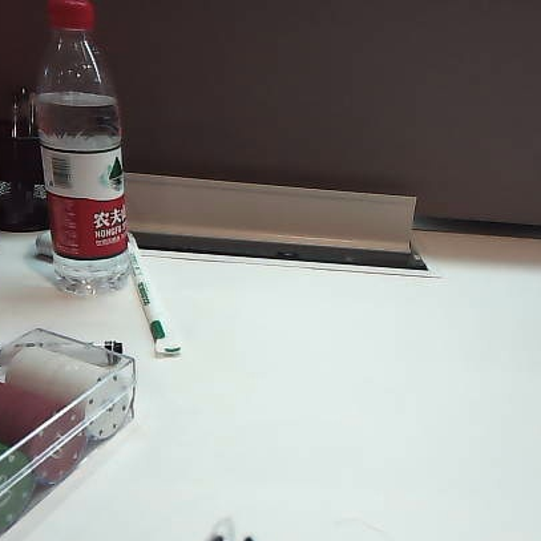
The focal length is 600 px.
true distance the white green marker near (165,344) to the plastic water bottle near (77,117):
0.183 m
